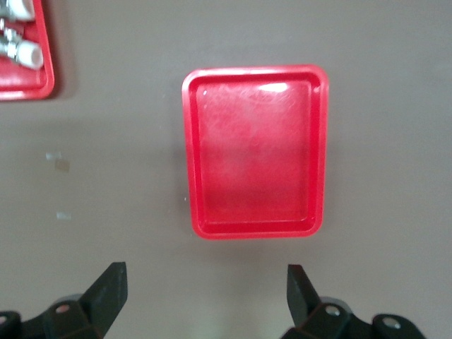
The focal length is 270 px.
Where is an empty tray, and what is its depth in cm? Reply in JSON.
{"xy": [254, 162], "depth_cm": 55.0}
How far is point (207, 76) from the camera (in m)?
0.49
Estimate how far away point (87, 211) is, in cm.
58.5
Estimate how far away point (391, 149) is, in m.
0.54
